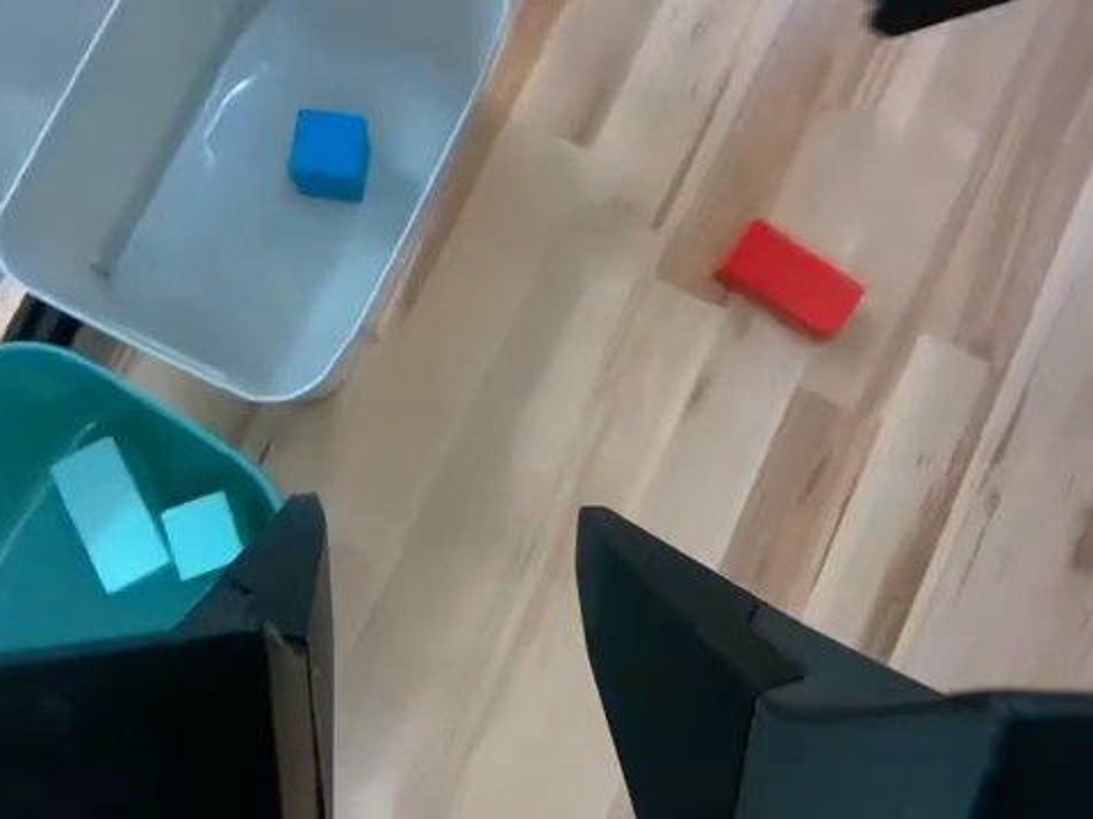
Query: Camera's view: is rightward or leftward the way to push the teal block at column 103, row 499 so it ends up touching the blue block at column 326, row 160?
Result: rightward
Query: Suppose someone rolled the blue block at column 326, row 160 directly at the teal block at column 103, row 499. Would it head toward the right or left of the photo?
Result: left
Query: To hide the red block at column 775, row 271, which half of the photo should you cover, the left or right?
Result: right
Query: Where would the red block at column 775, row 271 land, top or bottom, once the image is given a quarter-turn counterclockwise?
Result: top
